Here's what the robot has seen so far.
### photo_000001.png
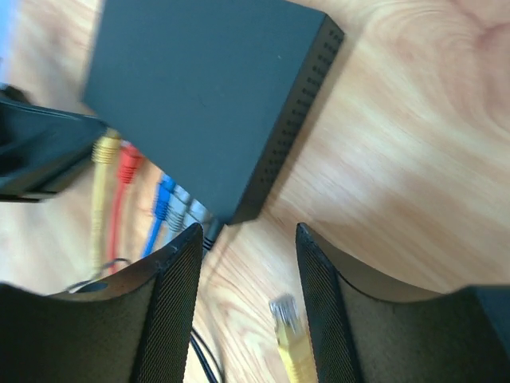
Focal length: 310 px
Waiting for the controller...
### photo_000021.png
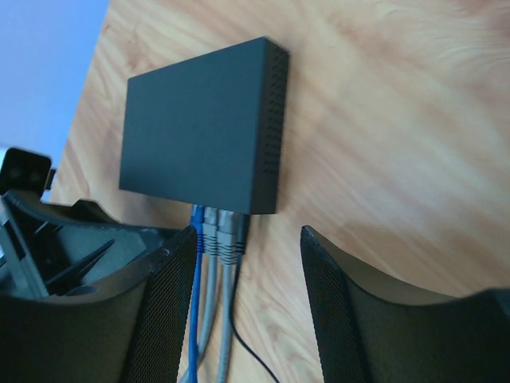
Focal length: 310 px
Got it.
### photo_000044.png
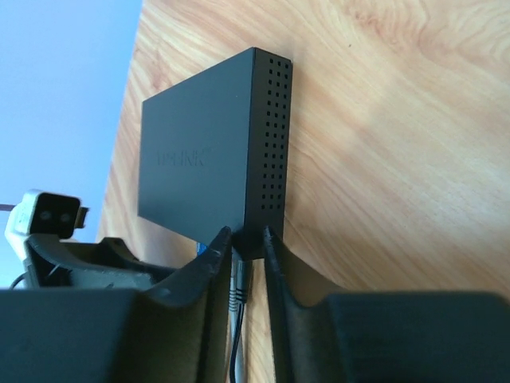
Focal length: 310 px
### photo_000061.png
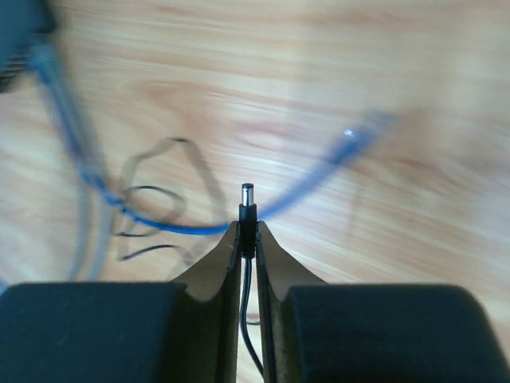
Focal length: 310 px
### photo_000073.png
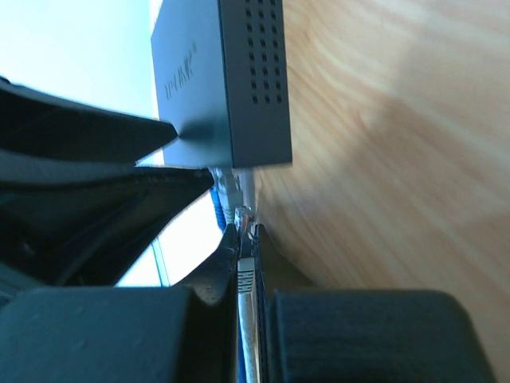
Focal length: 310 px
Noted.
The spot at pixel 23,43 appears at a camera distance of 390 mm.
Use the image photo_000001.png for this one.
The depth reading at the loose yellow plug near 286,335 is 158 mm.
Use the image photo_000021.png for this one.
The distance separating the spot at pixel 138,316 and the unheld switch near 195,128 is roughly 151 mm.
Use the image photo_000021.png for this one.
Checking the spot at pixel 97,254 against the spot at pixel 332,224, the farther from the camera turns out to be the spot at pixel 97,254.
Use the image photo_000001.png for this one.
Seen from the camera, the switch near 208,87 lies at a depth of 147 mm.
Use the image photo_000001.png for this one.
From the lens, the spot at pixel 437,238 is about 120 mm away.
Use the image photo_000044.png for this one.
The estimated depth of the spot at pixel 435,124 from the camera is 101 mm.
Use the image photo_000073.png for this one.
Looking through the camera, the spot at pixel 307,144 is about 110 mm away.
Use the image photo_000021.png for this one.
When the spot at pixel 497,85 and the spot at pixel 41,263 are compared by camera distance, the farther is the spot at pixel 41,263.
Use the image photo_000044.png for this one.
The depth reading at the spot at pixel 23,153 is 440 mm.
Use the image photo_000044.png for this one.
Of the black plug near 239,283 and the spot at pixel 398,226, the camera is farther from the black plug near 239,283.
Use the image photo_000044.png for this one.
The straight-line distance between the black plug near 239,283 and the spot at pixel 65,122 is 406 mm.
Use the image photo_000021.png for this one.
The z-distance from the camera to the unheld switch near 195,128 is 204 mm.
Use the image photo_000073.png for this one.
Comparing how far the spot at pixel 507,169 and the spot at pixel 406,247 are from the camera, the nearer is the spot at pixel 507,169.
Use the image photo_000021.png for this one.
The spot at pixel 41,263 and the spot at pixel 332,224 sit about 192 mm from each other.
